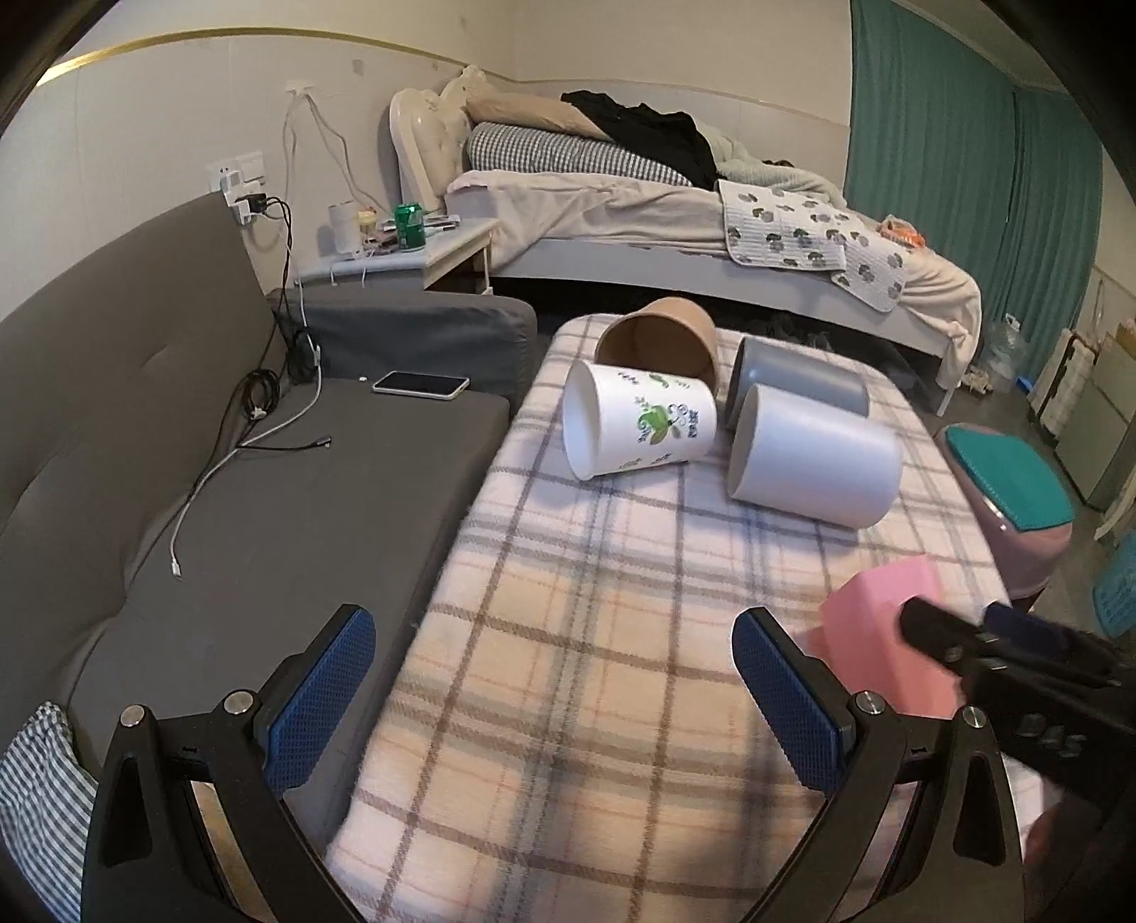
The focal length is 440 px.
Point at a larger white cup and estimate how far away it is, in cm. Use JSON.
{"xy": [625, 418], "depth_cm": 23.0}
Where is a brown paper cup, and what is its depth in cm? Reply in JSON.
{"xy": [672, 338], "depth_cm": 28.2}
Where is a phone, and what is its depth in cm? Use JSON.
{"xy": [396, 383], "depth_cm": 72.5}
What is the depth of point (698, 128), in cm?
123.0
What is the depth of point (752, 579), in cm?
21.6
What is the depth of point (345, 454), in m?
0.600
